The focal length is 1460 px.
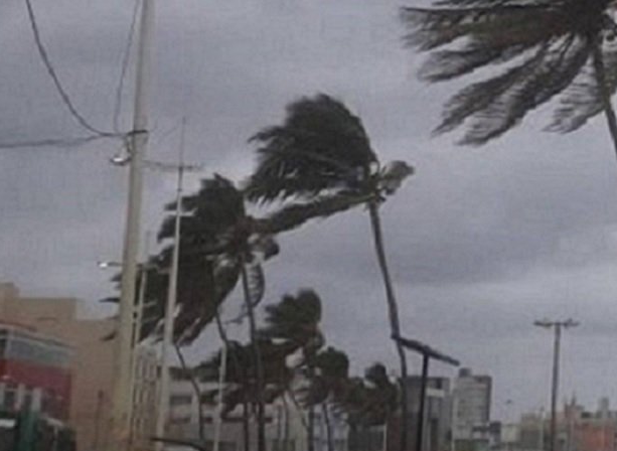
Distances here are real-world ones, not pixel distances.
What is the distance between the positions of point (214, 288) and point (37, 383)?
13532 mm

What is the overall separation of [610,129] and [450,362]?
37.0 ft

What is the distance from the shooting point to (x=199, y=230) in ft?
181

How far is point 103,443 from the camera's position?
23258 millimetres

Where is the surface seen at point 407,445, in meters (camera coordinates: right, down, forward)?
(1.21, 2.71, 17.91)

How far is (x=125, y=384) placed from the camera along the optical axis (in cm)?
2177

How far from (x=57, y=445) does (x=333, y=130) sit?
13117 millimetres

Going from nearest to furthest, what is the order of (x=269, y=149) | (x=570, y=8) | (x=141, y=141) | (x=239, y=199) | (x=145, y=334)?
(x=141, y=141) < (x=570, y=8) < (x=269, y=149) < (x=239, y=199) < (x=145, y=334)

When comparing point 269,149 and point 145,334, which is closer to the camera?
point 269,149

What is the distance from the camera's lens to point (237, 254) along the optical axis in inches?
2149

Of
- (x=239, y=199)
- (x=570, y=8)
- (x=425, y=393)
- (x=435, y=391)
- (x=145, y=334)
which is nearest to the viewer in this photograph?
(x=425, y=393)

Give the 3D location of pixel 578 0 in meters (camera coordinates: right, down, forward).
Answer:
(4.68, -3.91, 25.37)

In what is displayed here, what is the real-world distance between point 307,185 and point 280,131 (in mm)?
1809

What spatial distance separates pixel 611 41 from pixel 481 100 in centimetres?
313

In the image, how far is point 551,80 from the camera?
26735 mm

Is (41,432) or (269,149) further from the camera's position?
(269,149)

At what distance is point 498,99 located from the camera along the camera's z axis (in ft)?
87.3

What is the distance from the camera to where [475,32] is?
80.4 feet

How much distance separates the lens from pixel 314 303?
7530 cm

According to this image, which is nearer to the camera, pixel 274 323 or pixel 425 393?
pixel 425 393

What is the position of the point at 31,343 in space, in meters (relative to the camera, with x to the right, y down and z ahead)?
(-13.00, 5.57, 69.47)

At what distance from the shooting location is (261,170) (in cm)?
3932

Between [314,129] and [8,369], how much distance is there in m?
29.5
